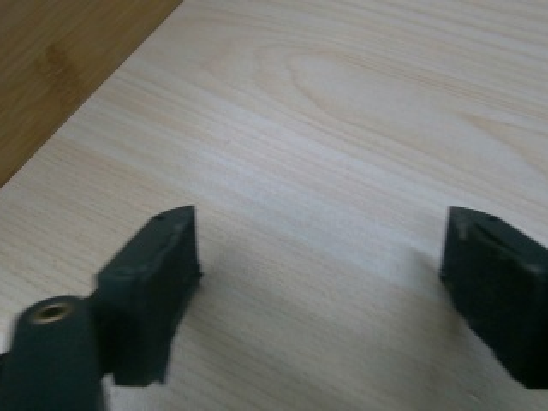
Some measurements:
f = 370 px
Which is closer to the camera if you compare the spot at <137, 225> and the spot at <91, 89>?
the spot at <137, 225>

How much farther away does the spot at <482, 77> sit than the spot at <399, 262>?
3.3 cm

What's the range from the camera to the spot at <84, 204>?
11.9 cm

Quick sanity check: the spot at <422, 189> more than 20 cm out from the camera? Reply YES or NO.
NO

